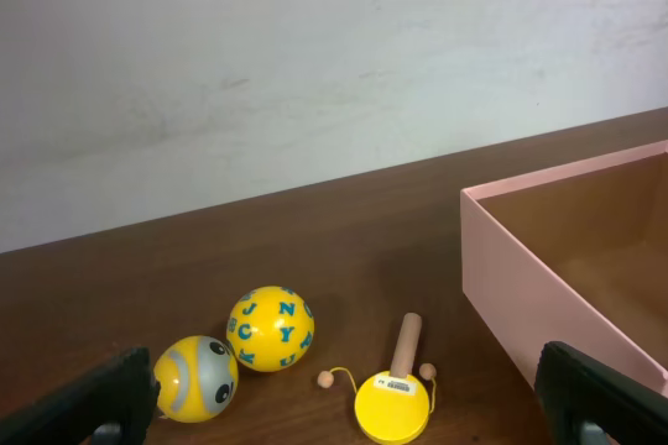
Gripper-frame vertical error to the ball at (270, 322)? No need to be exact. Down by 4 inches.
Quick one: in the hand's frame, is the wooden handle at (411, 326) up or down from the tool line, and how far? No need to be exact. Down by 5 inches.
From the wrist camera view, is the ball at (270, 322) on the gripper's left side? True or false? True.
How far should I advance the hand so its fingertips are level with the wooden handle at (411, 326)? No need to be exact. Roughly 7 inches.
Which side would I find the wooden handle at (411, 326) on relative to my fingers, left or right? Right.
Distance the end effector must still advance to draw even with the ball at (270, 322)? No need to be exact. Roughly 6 inches.
